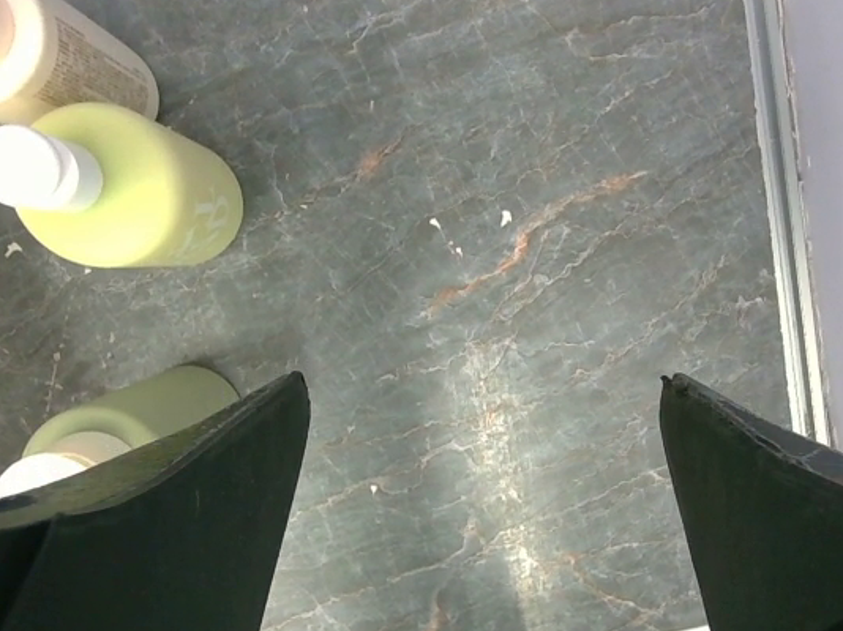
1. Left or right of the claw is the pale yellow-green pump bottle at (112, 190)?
Left.
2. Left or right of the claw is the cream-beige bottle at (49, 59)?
Left.
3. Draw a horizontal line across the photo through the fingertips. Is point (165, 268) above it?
Yes.
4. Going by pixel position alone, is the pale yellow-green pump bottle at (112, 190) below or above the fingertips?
Above.
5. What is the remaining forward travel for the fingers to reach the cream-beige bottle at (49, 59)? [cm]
Approx. 18.7 cm.
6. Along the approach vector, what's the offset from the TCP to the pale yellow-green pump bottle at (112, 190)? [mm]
Approx. 135 mm.
